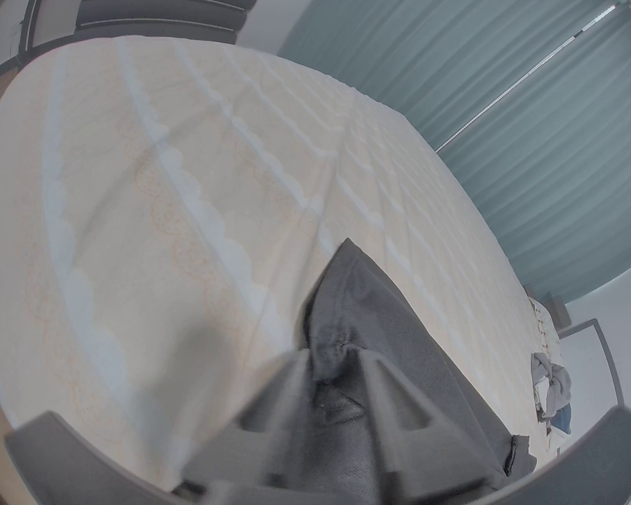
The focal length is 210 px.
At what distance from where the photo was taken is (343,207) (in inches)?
7.34

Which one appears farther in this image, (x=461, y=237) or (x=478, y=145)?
(x=478, y=145)

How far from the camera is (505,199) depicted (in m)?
1.031

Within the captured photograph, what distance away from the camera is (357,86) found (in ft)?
4.109

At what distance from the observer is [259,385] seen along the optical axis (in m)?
0.084

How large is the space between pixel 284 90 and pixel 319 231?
250 mm

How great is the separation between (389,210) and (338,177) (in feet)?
0.261

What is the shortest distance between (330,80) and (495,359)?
0.735 meters

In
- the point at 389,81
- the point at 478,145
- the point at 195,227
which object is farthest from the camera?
the point at 389,81

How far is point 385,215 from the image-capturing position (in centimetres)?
23.0

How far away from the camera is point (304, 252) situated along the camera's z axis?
5.41 inches

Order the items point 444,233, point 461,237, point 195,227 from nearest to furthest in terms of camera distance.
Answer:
1. point 195,227
2. point 444,233
3. point 461,237

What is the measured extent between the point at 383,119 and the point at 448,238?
451 millimetres

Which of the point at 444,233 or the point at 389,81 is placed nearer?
the point at 444,233

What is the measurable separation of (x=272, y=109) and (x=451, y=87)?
1457 mm

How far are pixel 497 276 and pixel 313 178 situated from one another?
657 mm

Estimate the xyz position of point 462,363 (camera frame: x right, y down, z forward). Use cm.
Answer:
(16.8, 13.1, 18.5)

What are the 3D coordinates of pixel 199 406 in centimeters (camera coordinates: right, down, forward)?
(-4.9, 6.4, 6.7)

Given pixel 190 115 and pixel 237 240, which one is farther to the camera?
pixel 190 115

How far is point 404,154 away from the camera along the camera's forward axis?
449 millimetres

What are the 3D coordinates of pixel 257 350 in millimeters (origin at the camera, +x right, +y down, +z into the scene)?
(-28, 47, 92)

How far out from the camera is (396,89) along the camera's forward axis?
1123 mm

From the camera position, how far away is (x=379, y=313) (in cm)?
13.8
